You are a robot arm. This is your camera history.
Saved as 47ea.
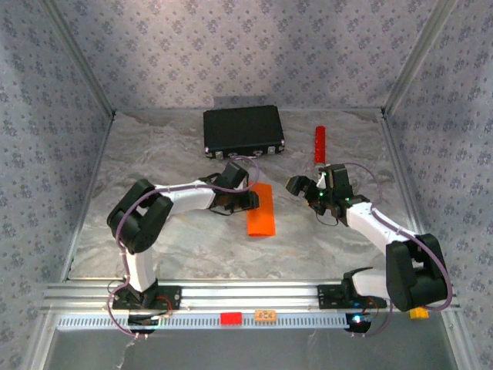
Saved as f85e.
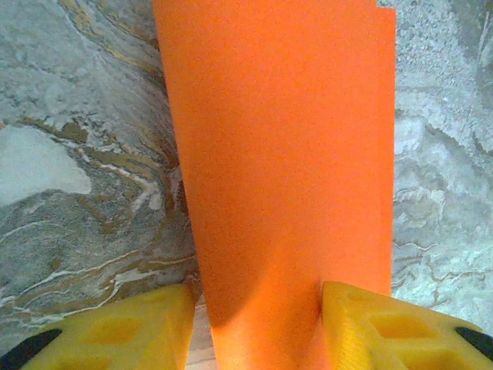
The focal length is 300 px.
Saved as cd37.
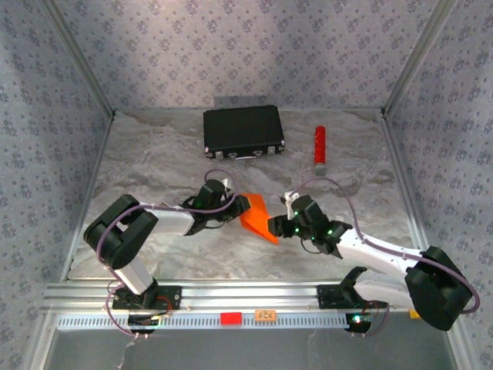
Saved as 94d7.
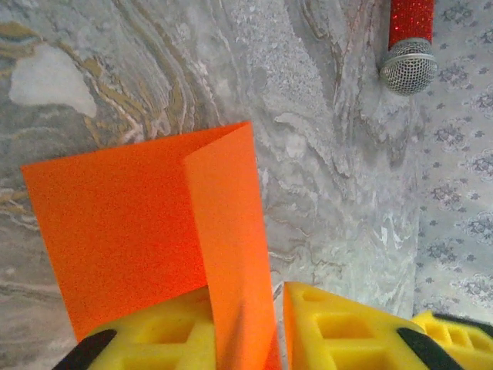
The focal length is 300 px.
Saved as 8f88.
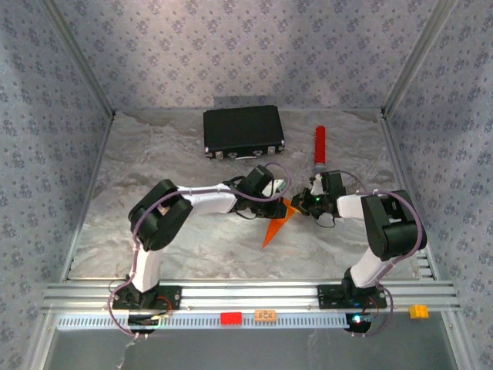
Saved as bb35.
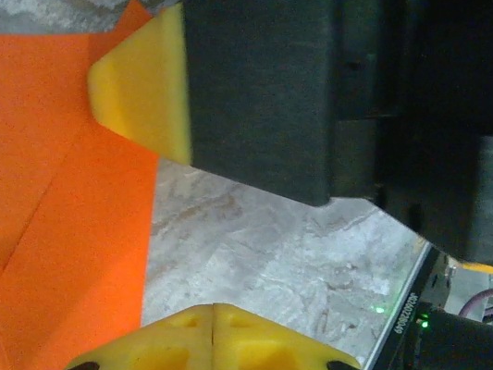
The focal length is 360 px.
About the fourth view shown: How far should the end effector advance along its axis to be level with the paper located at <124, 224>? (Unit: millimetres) 15 millimeters
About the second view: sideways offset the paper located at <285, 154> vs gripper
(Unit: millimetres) right: 9 millimeters
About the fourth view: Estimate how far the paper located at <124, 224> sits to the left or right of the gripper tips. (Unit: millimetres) left: 43 millimeters
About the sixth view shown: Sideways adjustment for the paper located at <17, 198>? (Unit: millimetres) left: 51 millimeters
